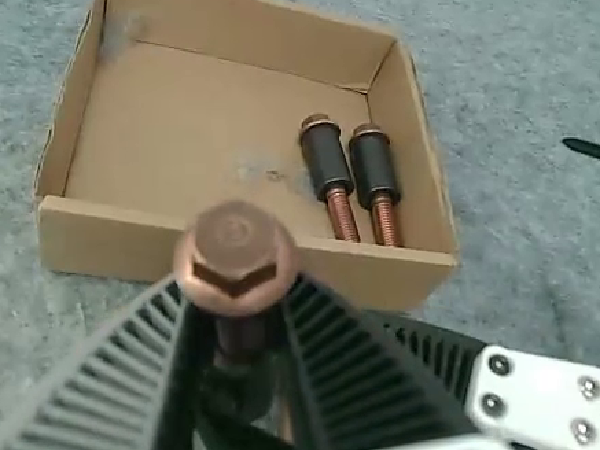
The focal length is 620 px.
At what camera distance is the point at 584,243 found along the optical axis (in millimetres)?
345

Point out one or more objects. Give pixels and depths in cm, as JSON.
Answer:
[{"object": "bolt", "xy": [234, 257], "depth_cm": 10.8}]

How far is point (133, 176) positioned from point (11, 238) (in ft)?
0.214

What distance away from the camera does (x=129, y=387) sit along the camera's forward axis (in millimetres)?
92

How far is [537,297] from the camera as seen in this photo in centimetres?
31.2

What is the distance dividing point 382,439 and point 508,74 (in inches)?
15.62

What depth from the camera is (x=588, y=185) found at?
377 millimetres

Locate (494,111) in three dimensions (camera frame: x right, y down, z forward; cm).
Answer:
(12.6, -7.3, 40.1)

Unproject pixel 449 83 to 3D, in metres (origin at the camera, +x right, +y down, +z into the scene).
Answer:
(0.099, -0.094, 0.409)

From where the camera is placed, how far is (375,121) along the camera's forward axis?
350 mm

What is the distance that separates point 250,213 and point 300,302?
0.062ft

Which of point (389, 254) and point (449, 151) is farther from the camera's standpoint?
point (449, 151)

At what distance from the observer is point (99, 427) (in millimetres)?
85

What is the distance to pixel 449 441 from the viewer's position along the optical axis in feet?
0.261

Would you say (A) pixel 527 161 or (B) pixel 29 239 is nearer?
(B) pixel 29 239

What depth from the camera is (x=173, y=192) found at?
29.0cm

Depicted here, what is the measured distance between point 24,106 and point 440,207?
7.80 inches

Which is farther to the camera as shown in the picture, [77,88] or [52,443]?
[77,88]
